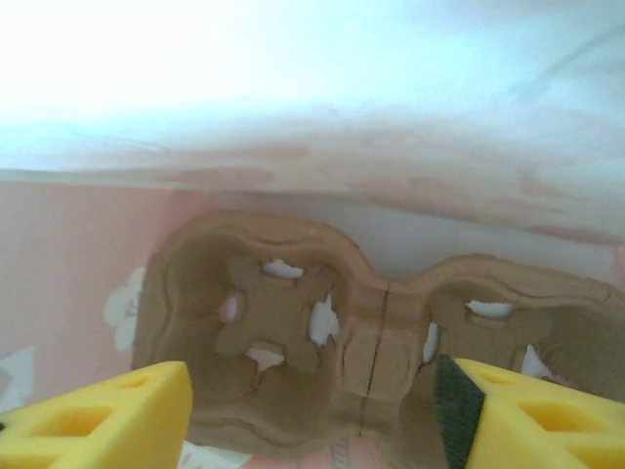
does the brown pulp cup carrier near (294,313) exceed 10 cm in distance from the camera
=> Yep.
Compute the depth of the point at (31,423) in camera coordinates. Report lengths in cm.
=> Approx. 6.4 cm.
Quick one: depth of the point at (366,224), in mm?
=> Approx. 204 mm.
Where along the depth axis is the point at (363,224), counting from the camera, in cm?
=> Approx. 20.5 cm.
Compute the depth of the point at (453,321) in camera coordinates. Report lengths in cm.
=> Approx. 20.0 cm.
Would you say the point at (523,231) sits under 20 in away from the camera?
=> Yep.
